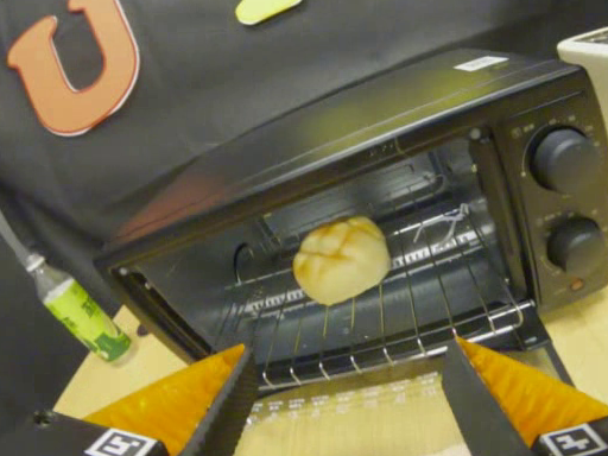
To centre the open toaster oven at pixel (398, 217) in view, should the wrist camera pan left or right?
Right
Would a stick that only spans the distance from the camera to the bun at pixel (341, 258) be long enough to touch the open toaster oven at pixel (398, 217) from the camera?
No
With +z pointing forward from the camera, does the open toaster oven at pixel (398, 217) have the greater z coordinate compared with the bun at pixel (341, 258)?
Yes
